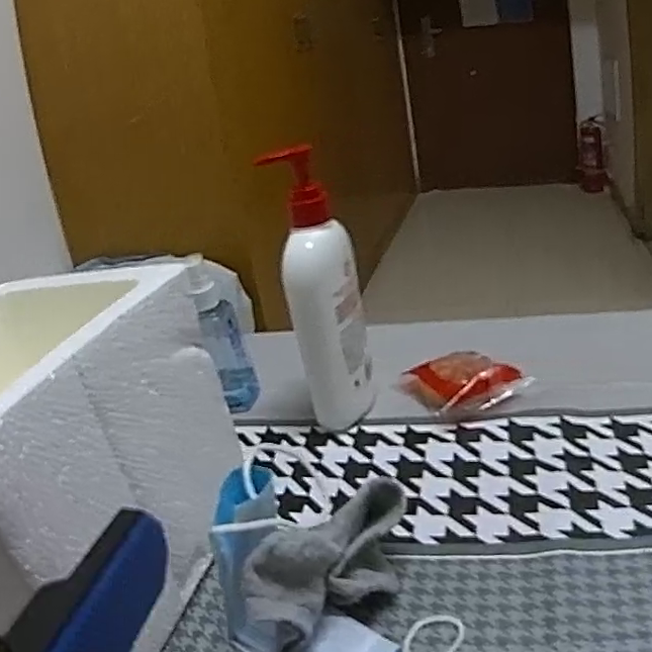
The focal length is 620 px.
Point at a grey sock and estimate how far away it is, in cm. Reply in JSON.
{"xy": [329, 563], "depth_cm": 26.9}
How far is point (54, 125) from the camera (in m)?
1.431
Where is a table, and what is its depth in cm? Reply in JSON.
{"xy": [617, 351], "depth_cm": 49.5}
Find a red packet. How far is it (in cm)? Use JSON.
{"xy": [465, 381], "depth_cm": 44.4}
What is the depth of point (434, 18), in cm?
346.5
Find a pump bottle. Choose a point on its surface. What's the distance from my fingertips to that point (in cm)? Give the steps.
Where the fingertips would meet: pixel (420, 510), depth ~ 12.9 cm
Pump bottle: pixel (323, 310), depth ~ 40.7 cm
Forward = object depth - fingertip depth = 40.7 - 12.9 = 27.8 cm
Right of the fingertips ~ -6.2 cm
Down from the fingertips ~ -5.6 cm
Distance = sqrt(forward**2 + right**2 + down**2) = sqrt(27.8**2 + (-6.2)**2 + (-5.6)**2) = 29.0 cm
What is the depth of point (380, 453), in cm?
42.0
